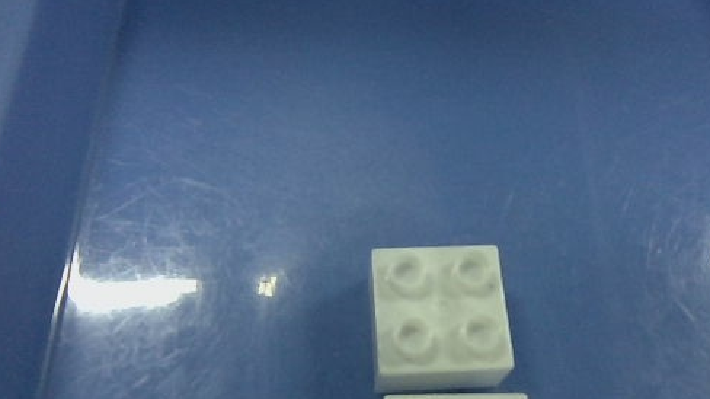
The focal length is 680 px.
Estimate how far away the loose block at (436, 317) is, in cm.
16.5
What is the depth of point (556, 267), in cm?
19.2
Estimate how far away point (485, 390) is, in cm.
17.5
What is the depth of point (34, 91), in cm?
17.6
